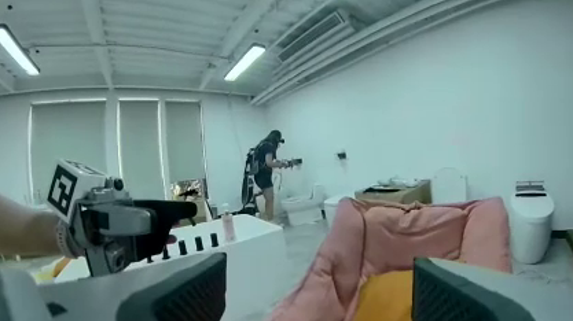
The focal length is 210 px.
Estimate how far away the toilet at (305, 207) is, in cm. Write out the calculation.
True size ≈ 63.8 cm
Endpoints: (287, 215), (323, 200)
Apparent size = √((323 - 287)² + (215 - 200)²) = 39 px
Depth = focal length · true size / apparent size = 210 · 63.8 / 39 = 343.5 cm
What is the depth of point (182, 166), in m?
3.633
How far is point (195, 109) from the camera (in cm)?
389.7
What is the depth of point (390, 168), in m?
2.681
